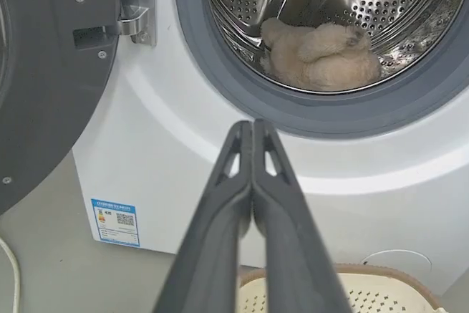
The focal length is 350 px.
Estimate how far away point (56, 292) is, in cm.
54.7
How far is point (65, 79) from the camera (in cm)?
32.2
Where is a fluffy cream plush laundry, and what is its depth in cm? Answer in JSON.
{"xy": [322, 59], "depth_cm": 56.6}
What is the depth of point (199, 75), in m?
0.414
